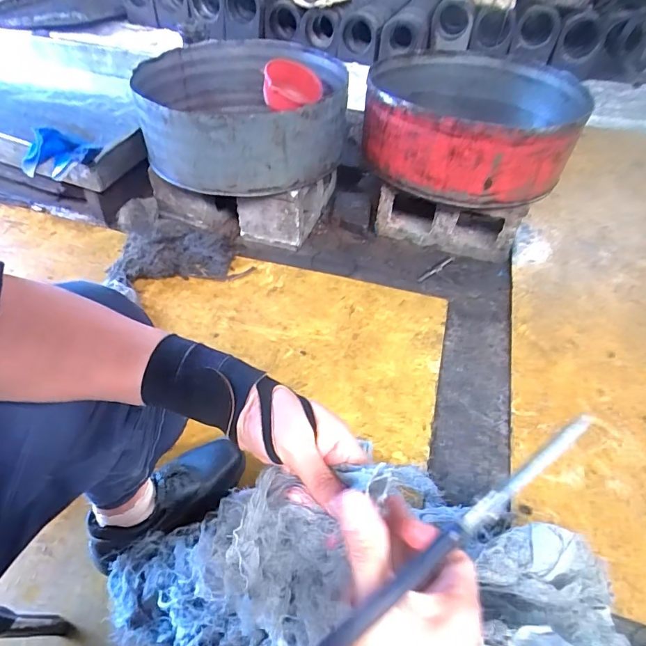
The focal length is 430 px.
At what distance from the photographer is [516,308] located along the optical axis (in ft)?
3.456

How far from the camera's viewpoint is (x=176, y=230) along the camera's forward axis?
4.000ft

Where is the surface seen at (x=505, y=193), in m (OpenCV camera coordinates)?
(0.438, -0.311, 1.022)

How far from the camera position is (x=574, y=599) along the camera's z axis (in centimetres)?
52.3

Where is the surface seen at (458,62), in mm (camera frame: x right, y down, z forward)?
(409, -788, 1290)

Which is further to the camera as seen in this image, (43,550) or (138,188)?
(138,188)

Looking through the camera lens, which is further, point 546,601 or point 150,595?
point 150,595

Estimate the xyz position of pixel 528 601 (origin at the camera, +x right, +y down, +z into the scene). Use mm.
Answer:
(243, 329, 505)

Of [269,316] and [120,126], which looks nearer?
[269,316]

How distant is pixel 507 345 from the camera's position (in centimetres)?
97.9

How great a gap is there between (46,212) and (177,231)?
0.437m

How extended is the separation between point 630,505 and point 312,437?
0.760 meters

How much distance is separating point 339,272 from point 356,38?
1650mm

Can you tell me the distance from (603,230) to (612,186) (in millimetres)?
330

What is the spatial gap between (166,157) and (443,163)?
666 millimetres

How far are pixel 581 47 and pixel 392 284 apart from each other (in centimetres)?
205.9

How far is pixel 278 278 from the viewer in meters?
1.116

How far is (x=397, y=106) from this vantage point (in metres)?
0.984

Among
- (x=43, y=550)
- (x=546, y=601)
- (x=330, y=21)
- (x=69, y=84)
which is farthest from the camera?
(x=330, y=21)

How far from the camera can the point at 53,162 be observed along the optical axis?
1.100 meters

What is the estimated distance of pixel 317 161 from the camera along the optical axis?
106.6 centimetres

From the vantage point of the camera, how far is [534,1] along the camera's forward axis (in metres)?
2.060

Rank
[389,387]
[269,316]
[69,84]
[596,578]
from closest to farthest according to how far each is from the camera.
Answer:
[596,578] < [389,387] < [269,316] < [69,84]
